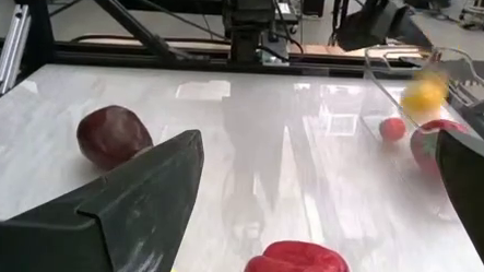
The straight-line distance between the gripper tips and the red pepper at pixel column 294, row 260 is 0.185m.
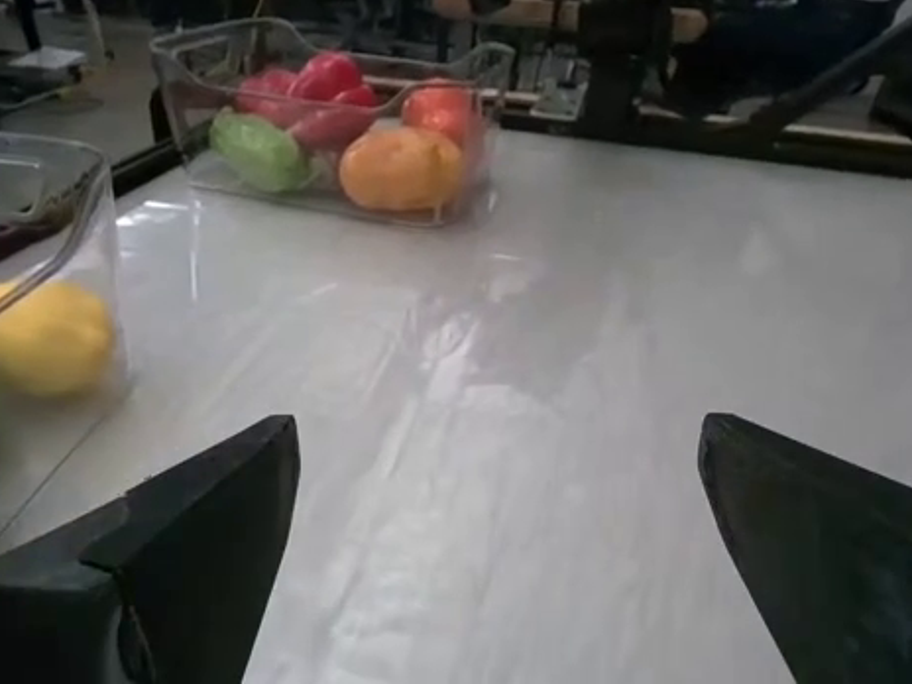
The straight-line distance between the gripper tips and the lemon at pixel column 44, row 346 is 0.230m.
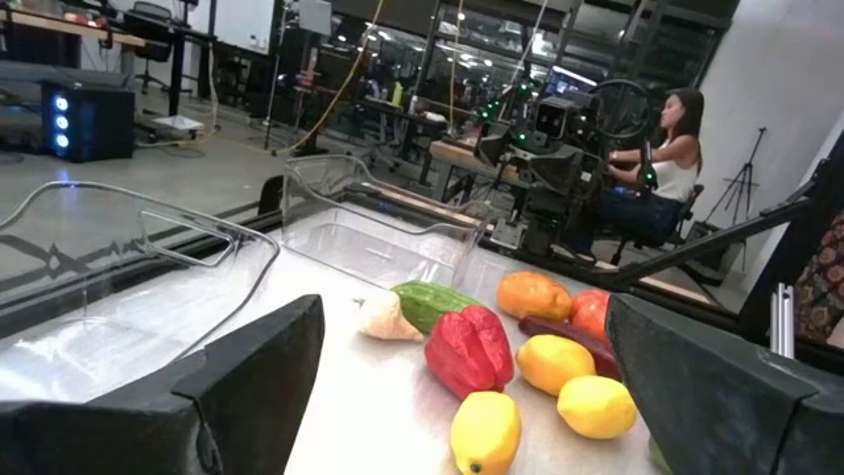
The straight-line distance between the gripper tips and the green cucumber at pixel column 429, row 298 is 0.335m.
